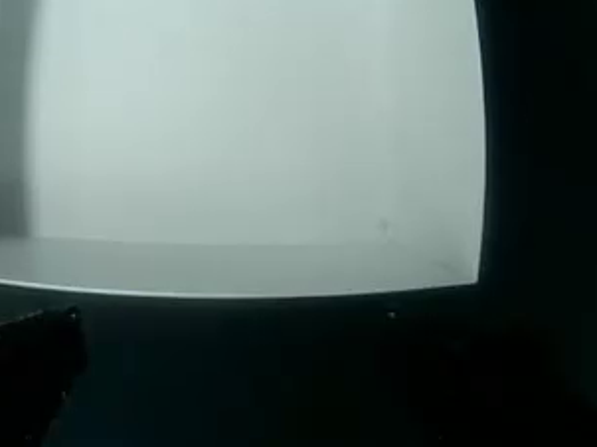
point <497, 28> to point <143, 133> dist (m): 0.360
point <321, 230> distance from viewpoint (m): 0.357
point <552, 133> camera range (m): 0.386
